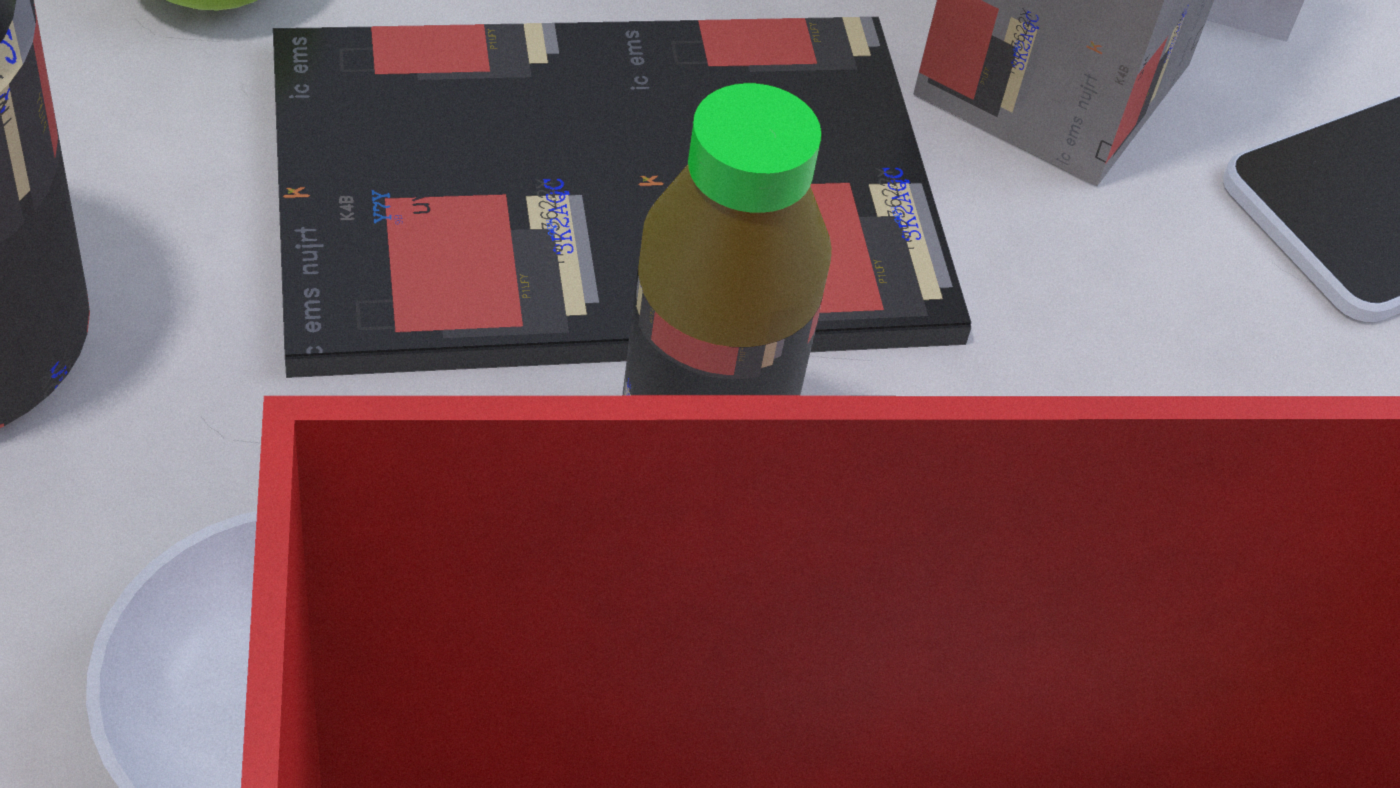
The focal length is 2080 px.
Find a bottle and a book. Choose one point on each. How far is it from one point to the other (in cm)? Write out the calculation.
Bottle: pixel (733, 255), depth ≈ 49.4 cm
Book: pixel (556, 181), depth ≈ 63.3 cm
Gap across the image ≈ 6.1 cm
Depth gap = 63.3 - 49.4 = 13.9 cm
Total distance = sqrt(gap across the image^2 + depth gap^2) = sqrt(6.1^2 + 13.9^2) = 15.2 cm
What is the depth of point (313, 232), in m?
0.609
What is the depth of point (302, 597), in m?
0.324
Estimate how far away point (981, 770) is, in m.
0.405
